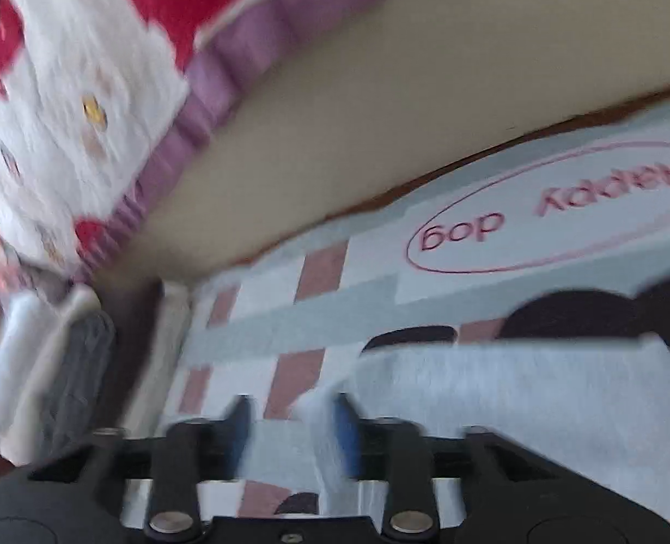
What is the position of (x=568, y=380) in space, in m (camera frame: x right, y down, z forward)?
(0.125, 0.053, 0.184)

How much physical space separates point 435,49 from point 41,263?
0.877 metres

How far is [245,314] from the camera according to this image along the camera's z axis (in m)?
0.456

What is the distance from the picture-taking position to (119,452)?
0.073 meters

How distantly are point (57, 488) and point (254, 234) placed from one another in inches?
18.95

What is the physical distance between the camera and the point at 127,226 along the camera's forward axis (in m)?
0.550

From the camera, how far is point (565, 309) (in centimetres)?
20.9

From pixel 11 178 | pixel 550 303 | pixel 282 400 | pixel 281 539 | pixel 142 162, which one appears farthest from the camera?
pixel 11 178

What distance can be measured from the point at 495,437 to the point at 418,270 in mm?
226

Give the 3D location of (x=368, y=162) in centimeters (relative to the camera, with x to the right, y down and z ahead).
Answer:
(3.4, -11.0, 39.4)

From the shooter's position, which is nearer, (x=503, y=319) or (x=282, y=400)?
(x=503, y=319)

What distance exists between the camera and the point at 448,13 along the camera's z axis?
0.825 ft

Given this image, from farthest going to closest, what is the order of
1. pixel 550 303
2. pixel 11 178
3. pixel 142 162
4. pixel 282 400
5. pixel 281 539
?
pixel 11 178, pixel 142 162, pixel 282 400, pixel 550 303, pixel 281 539

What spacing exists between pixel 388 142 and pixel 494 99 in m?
0.111

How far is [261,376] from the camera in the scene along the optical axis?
1.220 ft

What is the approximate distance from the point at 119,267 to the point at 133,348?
0.689 feet

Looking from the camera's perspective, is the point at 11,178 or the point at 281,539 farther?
the point at 11,178

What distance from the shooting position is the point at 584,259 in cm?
21.6

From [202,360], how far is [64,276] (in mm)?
541

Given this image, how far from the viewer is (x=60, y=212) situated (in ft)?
1.801

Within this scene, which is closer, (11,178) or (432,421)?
(432,421)

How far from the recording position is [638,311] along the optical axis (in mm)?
175

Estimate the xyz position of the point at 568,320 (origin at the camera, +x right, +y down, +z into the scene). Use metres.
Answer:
(0.134, 0.024, 0.204)
